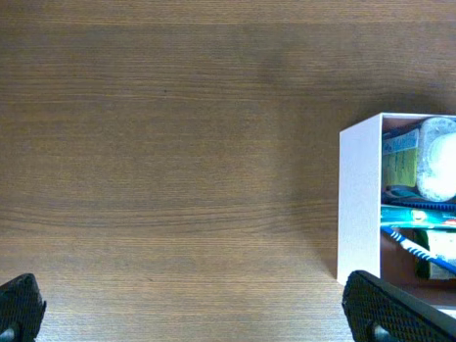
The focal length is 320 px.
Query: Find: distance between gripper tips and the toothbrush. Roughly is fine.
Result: 39 cm.
